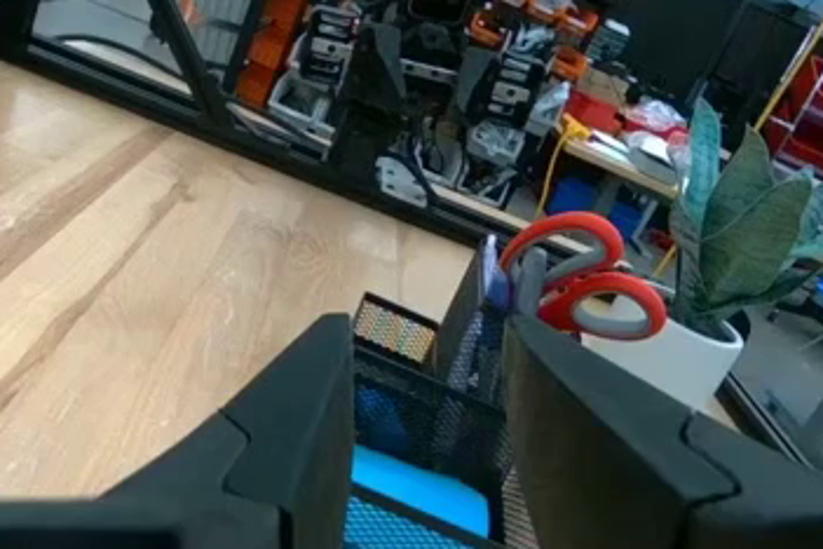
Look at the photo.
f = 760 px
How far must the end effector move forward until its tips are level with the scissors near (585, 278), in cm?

About 21.7cm, forward only.

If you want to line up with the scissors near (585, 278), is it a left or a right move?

Going by the photo, right.

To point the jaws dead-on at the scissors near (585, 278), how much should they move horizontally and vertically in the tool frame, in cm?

It's 9.7cm right and 9.2cm down in the gripper's frame.

